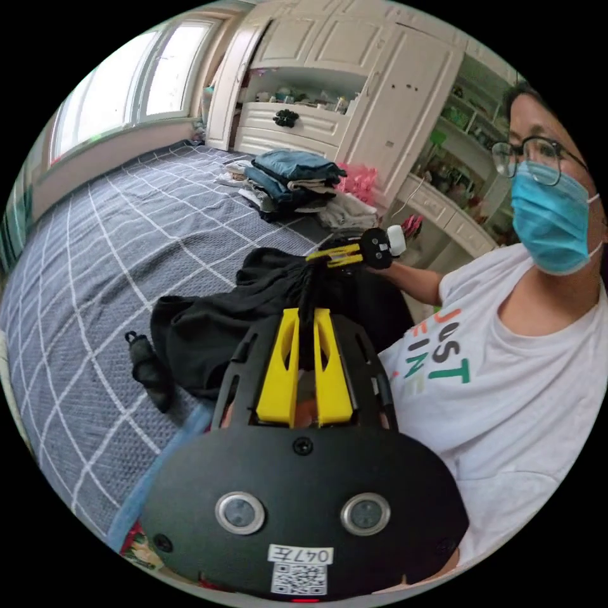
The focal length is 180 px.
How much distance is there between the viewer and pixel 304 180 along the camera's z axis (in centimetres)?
55.4

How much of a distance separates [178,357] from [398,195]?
1428 mm

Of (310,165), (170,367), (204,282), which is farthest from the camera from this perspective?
(310,165)

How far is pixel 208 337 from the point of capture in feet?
0.92

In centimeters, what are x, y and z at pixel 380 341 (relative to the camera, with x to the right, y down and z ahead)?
(21.9, 9.7, 48.9)

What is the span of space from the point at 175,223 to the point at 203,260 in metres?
0.28

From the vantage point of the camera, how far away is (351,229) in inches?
31.25

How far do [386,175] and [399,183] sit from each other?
97 mm

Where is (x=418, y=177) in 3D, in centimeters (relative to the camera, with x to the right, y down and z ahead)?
(77.9, -90.9, 87.6)

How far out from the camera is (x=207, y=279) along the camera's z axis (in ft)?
1.38

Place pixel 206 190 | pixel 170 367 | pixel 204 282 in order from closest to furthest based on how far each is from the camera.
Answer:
pixel 170 367 → pixel 204 282 → pixel 206 190

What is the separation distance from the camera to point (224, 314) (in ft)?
0.98

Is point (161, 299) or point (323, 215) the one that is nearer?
point (161, 299)

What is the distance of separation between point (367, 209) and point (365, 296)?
0.52 m

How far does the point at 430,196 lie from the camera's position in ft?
2.94

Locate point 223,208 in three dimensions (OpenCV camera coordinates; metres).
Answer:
(-0.354, -0.429, 0.646)

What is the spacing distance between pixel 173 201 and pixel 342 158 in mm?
1044

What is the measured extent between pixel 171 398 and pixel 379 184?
1.43 metres

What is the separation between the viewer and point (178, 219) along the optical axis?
536 mm

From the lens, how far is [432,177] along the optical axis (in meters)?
0.95

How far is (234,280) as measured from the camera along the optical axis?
17.52 inches

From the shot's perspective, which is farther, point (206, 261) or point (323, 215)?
point (323, 215)

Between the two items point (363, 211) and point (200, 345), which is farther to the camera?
point (363, 211)
